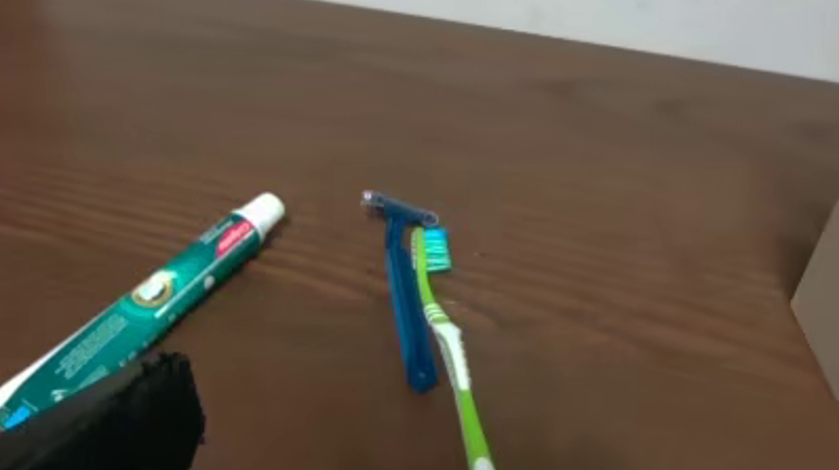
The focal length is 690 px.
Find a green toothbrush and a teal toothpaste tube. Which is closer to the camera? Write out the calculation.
Green toothbrush: pixel (428, 237), depth ≈ 35.8 cm
Teal toothpaste tube: pixel (125, 329), depth ≈ 28.3 cm
Compare the depths: 28.3 < 35.8
Closer to the camera: teal toothpaste tube
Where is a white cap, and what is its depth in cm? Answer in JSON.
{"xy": [264, 209], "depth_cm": 34.7}
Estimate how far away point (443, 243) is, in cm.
35.9
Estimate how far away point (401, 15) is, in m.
0.631
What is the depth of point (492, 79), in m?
0.543
